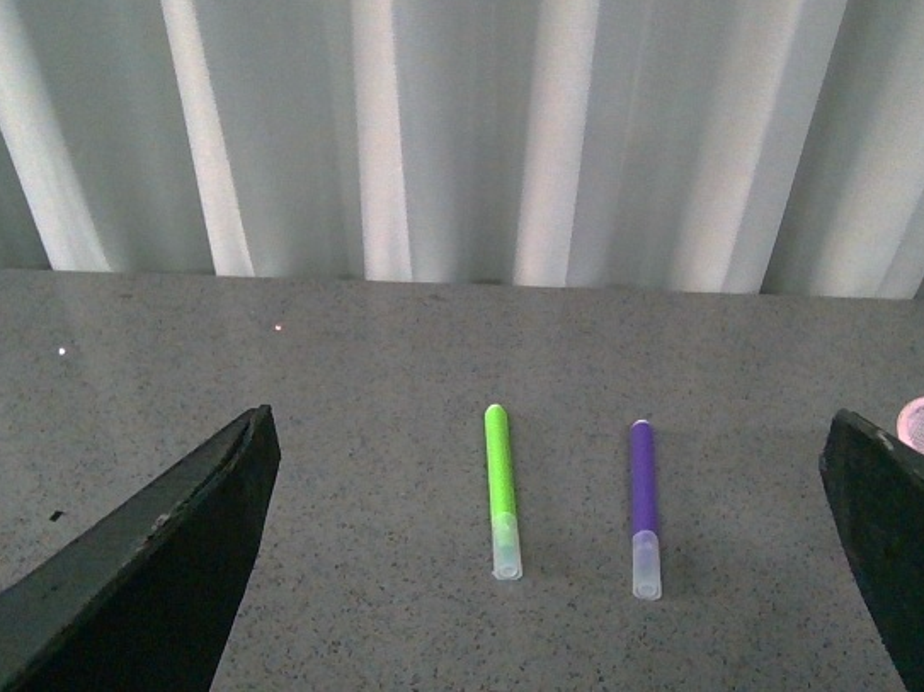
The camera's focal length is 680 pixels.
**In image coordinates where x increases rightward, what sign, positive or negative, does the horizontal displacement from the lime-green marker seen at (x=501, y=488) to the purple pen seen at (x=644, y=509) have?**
Positive.

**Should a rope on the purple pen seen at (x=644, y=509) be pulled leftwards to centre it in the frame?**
Yes.

